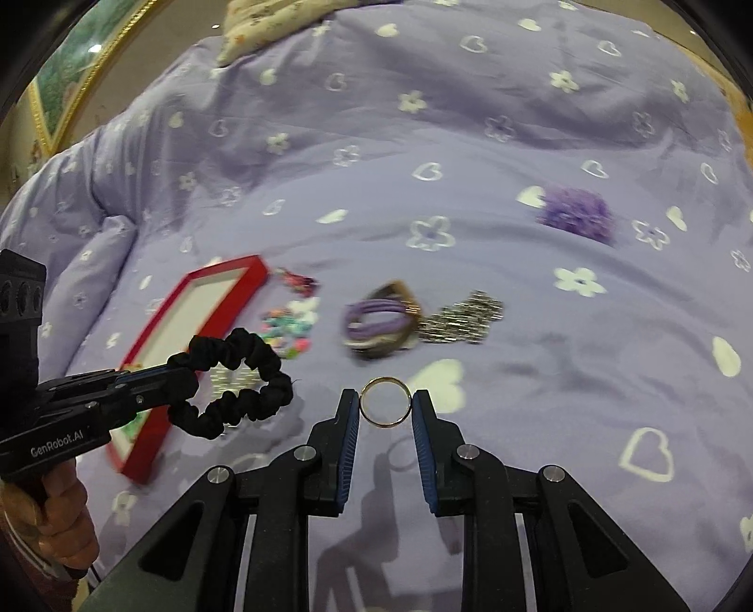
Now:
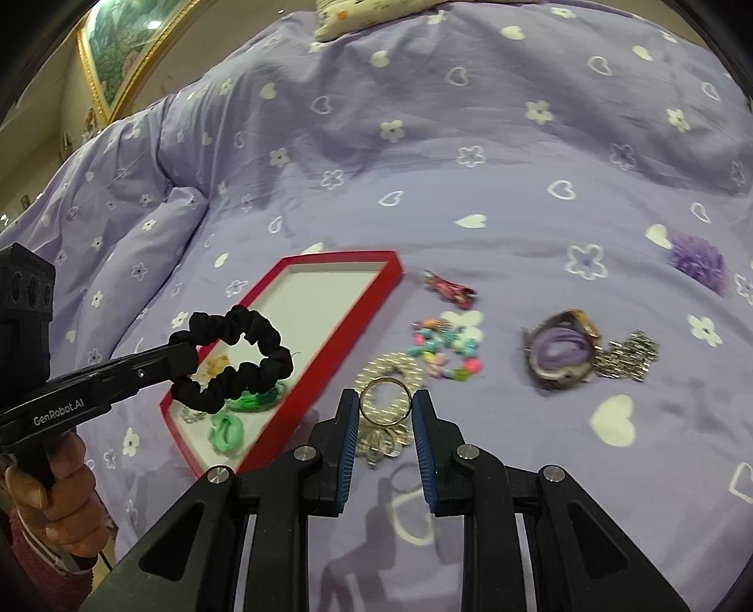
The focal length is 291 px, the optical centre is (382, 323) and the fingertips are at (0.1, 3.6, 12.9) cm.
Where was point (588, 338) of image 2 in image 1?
[404, 305]
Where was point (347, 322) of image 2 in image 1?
[209, 323]
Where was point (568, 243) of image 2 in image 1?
[412, 220]
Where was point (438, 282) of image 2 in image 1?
[287, 276]
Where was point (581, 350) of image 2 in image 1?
[396, 317]
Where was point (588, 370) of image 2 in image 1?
[407, 337]
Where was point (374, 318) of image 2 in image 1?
[240, 315]
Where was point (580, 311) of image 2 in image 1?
[400, 281]
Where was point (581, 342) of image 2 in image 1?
[396, 310]
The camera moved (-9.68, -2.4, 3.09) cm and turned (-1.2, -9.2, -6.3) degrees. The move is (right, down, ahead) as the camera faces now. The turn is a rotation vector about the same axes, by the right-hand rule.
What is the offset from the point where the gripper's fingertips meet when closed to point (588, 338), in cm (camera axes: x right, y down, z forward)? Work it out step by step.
Same point in image 1: (404, 305)
Lens distortion: too large to triangulate
Estimated depth ≈ 16.8 cm
Right of the camera ≈ 14.6 cm
Down from the camera ≈ 1.1 cm
From the fingertips = (right, down, depth) − fingertips = (14.6, 1.1, 16.8) − (0.1, 3.6, 12.9) = (14.5, -2.5, 3.9) cm
Between the fingers? no
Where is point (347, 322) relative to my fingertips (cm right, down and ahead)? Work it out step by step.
Same point in image 1: (209, 323)
Lens distortion: too large to triangulate
Estimated depth ≈ 25.0 cm
Right of the camera = (x − centre x) × depth ÷ focal length = (347 − 382) × 25.0 ÷ 291 = -3.0 cm
Down from the camera = (y − centre y) × depth ÷ focal length = (322 − 323) × 25.0 ÷ 291 = -0.1 cm
From the fingertips = (right, down, depth) − fingertips = (-3.0, -0.1, 25.0) − (0.1, 3.6, 12.9) = (-3.1, -3.7, 12.1) cm
Between the fingers? no
